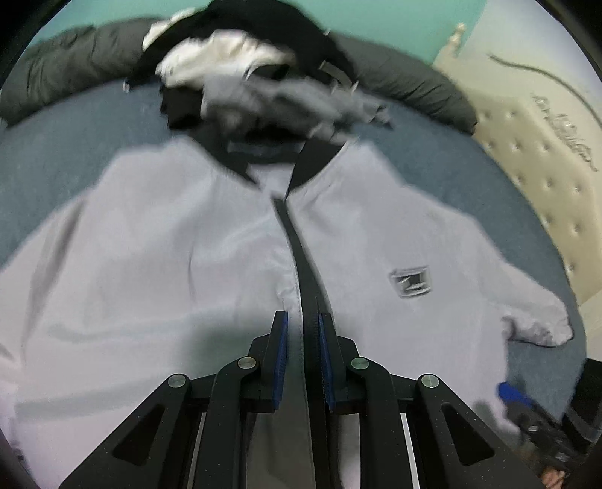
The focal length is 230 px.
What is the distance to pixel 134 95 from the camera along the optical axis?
32.7 centimetres

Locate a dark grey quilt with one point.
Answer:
(406, 79)

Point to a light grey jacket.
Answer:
(169, 263)

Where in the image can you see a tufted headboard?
[544, 150]

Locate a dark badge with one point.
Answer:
(410, 281)
